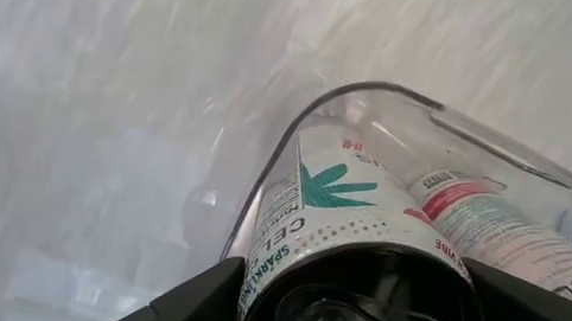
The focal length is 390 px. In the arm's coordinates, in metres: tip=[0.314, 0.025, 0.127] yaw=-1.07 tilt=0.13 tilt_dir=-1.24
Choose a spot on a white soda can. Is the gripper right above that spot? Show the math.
White soda can: pixel (361, 294)
Where the gripper would land: (356, 276)
Offset right in the image ~ -0.005 m
Offset up in the image ~ 0.010 m (measured in the arm's xy plane; from this camera angle, the point appears below the landing spot)
Image right, in the arm's axes = (cos(yaw), sin(yaw)) = (cos(-1.07), sin(-1.07)) = (0.480, -0.877)
Image up, in the arm's axes = (-sin(yaw), cos(yaw)) = (0.877, 0.480)
Move = offset right * image right + offset up * image up = -0.005 * (0.480, -0.877) + 0.010 * (0.877, 0.480) = (0.006, 0.009) m
New position = tip + move = (0.314, 0.025) + (0.006, 0.009) = (0.320, 0.034) m
Length of the move = sqrt(0.006**2 + 0.009**2) = 0.011 m
Lined up (within 0.02 m)? 0.011 < 0.02, so yes
